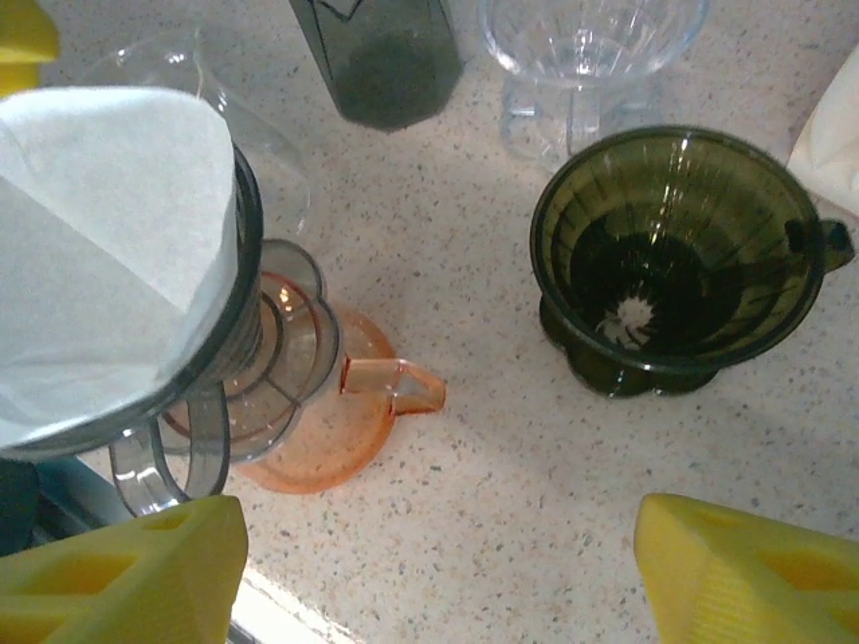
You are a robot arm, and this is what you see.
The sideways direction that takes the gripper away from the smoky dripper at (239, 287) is right.
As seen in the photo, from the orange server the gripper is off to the right.
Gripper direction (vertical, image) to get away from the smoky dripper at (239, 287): down.
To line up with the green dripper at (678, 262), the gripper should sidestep right.
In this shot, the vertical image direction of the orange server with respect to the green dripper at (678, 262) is down.
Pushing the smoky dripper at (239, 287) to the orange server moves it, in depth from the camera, farther
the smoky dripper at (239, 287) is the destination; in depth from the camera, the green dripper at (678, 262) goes closer
